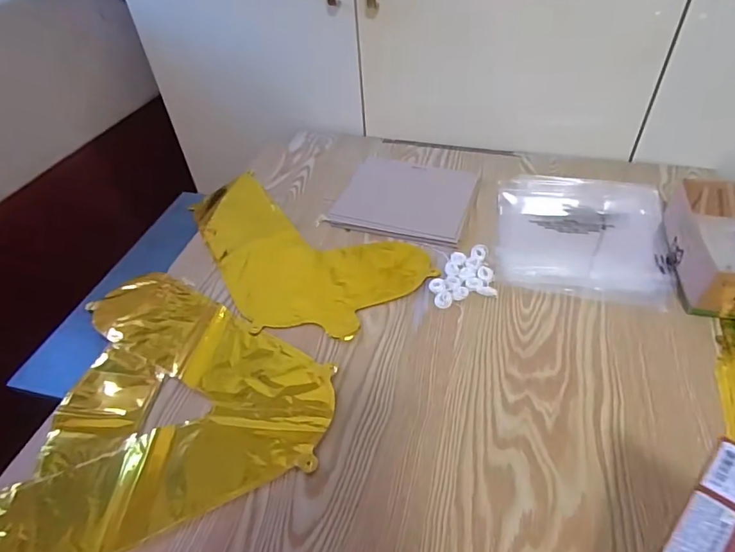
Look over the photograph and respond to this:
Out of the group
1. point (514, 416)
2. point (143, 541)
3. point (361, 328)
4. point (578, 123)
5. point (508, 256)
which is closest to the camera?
point (143, 541)

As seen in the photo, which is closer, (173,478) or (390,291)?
(173,478)

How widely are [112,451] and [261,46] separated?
1.008 m

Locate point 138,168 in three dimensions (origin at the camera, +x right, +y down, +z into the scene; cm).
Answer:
(-59.7, -28.0, 122.2)

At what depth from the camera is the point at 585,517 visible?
39.9cm

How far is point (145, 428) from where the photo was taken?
18.79 inches

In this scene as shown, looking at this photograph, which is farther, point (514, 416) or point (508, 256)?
point (508, 256)

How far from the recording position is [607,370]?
0.504 metres

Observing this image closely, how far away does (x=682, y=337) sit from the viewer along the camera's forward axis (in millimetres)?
528

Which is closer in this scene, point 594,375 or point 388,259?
point 594,375

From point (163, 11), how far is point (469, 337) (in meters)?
0.947

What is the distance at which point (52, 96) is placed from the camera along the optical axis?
1.007 metres

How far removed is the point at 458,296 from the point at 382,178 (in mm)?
296

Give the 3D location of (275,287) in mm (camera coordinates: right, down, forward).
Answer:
(-121, 16, 615)

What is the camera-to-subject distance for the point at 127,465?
1.460 feet

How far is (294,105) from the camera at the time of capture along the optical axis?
125.7 cm

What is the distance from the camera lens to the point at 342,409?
0.484 m

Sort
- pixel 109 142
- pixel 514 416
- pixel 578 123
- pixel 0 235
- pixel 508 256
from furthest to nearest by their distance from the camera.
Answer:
pixel 109 142, pixel 0 235, pixel 578 123, pixel 508 256, pixel 514 416

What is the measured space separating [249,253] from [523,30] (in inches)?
20.78

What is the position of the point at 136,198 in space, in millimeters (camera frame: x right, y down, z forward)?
(-607, -205, 1233)

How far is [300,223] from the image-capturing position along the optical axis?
0.717 metres

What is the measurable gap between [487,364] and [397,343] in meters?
0.102

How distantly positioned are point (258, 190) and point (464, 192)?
1.110ft
